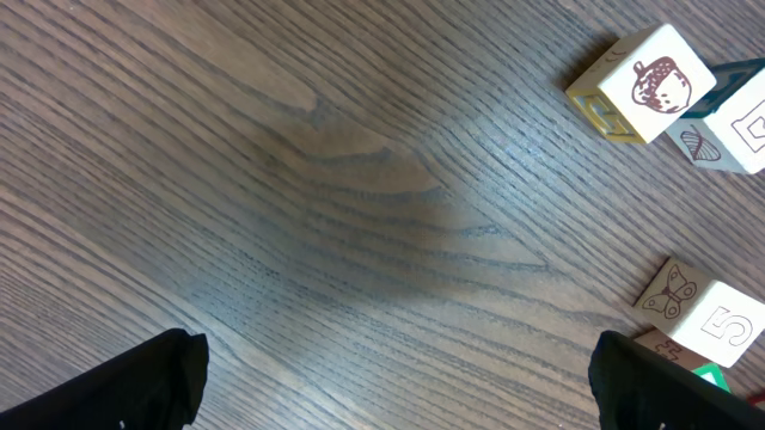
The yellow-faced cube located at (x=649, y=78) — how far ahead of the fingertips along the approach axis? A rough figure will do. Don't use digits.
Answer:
eight centimetres
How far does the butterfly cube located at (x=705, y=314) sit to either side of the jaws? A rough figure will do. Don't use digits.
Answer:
right thirteen centimetres
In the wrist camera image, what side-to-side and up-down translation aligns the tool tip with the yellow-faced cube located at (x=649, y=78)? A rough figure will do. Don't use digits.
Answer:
right ten centimetres / up six centimetres
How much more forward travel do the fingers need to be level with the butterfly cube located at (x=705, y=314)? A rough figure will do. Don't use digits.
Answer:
five centimetres
